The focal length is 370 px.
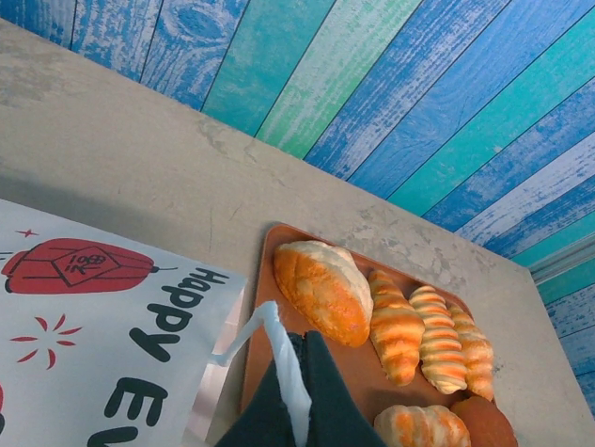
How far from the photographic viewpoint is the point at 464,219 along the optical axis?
76.0 centimetres

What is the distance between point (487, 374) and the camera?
0.500 m

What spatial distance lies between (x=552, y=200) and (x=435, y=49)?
1.392 ft

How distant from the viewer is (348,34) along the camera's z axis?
1.624 feet

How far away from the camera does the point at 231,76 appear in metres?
0.540

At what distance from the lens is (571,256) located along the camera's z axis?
2.660ft

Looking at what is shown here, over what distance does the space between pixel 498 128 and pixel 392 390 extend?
44.6cm

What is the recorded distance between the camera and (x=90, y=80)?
0.482 m

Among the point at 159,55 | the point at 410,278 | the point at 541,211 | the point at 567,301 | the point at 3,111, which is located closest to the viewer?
the point at 3,111

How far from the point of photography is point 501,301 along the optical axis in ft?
2.298

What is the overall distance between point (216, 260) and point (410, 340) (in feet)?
0.839

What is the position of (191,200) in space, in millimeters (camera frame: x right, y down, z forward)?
(-131, -28, 454)

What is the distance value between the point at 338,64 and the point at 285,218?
9.24 inches

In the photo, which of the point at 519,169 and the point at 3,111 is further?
the point at 519,169

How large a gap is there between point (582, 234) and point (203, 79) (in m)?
0.833

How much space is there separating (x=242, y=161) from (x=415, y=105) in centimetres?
28.4

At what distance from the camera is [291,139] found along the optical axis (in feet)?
2.035

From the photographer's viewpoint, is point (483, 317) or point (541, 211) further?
point (541, 211)

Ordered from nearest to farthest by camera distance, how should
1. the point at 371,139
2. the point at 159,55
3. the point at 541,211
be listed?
the point at 159,55
the point at 371,139
the point at 541,211

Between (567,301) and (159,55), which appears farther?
(567,301)

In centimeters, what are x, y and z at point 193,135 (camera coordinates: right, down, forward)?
(-14.8, -12.6, 52.2)

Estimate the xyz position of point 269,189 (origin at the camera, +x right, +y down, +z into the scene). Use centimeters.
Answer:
(-4.1, -5.0, 54.0)

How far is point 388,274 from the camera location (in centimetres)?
56.8
